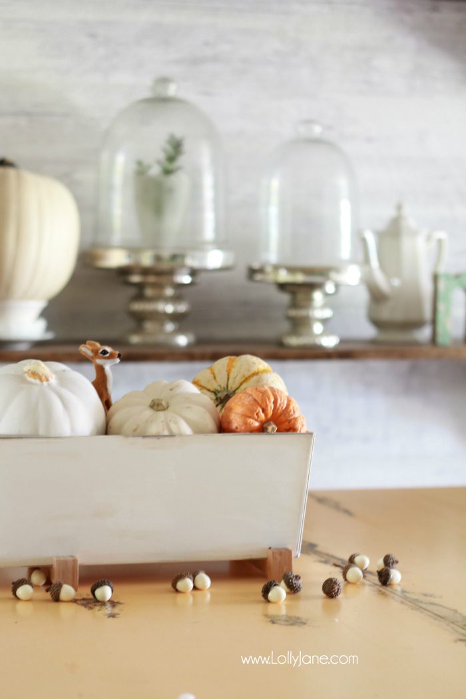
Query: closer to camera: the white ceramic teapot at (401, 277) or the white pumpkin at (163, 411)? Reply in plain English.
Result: The white pumpkin, I think.
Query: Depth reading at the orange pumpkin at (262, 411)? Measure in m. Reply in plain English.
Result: It's roughly 1.32 m from the lens.
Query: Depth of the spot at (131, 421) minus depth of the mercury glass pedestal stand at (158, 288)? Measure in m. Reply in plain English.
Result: About -0.83 m.
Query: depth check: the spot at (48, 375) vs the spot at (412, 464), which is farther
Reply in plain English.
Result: Probably the spot at (412, 464).
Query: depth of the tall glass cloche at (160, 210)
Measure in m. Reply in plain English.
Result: I'd say 2.14 m.
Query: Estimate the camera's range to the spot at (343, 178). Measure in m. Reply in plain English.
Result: Roughly 2.29 m.
